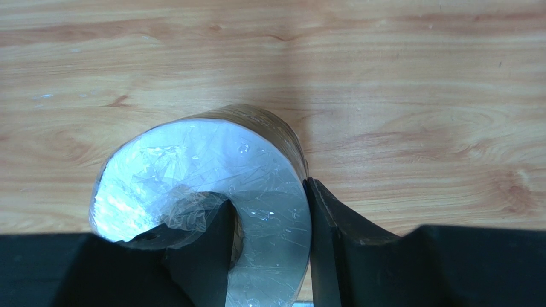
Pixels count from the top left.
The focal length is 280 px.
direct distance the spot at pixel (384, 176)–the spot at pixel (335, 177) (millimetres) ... 43
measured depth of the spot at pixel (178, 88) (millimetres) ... 246
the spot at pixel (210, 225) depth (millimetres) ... 87
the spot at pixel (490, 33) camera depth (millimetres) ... 212
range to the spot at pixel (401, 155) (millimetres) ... 237
